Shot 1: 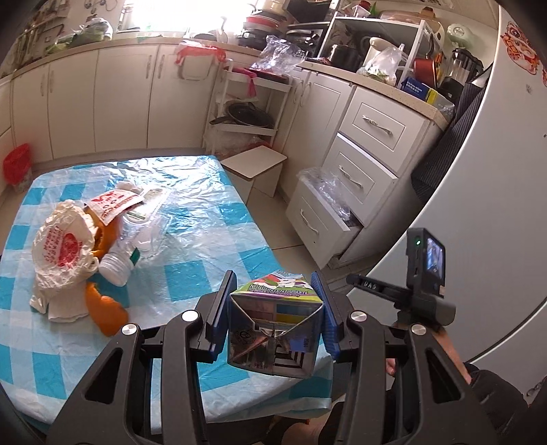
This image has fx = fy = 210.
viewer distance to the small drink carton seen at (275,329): 3.0 inches
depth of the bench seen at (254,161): 35.9 inches
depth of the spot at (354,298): 22.4 inches
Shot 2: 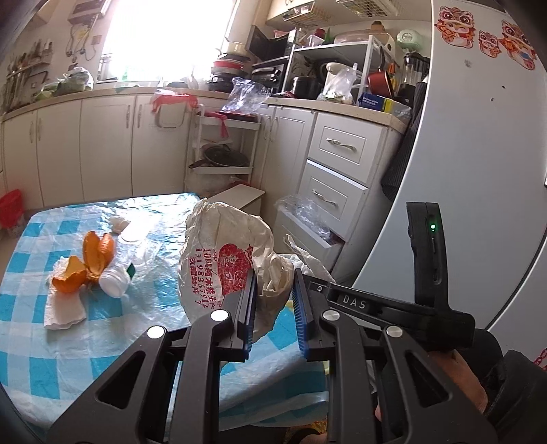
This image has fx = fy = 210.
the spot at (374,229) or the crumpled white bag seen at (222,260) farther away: the spot at (374,229)
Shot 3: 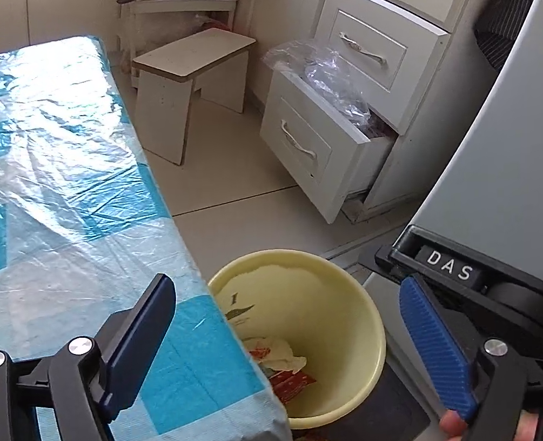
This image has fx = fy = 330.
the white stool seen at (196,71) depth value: 26.8 inches
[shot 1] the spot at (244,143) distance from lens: 44.0 inches
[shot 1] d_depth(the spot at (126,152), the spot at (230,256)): 28.6 inches
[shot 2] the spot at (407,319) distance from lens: 3.8 inches
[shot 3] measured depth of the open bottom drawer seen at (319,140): 25.0 inches
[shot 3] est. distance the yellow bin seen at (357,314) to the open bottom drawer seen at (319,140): 14.4 inches
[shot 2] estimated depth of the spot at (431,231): 4.6 inches
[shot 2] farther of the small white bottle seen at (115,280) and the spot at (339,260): the spot at (339,260)
